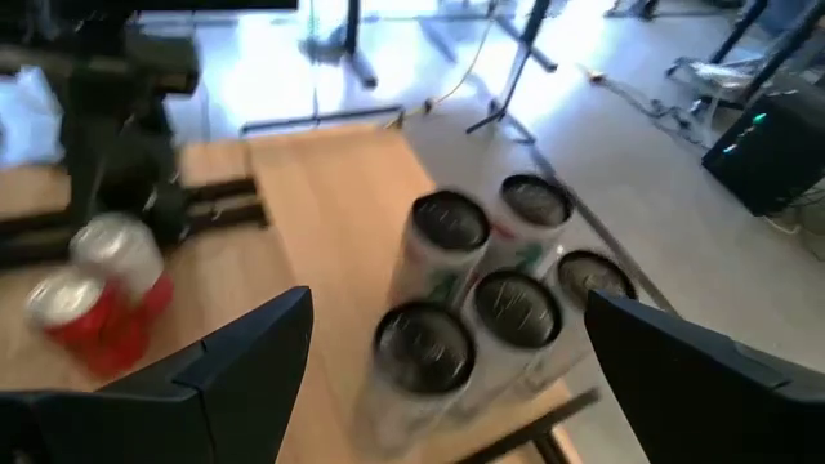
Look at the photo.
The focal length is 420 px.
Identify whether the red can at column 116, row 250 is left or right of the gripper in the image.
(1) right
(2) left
2
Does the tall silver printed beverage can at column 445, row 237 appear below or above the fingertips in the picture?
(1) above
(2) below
1
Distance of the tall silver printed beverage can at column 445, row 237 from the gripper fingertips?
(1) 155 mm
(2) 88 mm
1
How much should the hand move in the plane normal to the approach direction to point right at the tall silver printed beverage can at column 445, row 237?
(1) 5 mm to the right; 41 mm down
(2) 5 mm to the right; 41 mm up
1
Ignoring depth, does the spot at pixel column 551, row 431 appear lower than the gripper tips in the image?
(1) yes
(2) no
1
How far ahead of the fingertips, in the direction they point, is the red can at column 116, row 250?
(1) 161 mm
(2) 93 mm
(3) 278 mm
3
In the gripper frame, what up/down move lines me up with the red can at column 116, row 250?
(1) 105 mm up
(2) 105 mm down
2
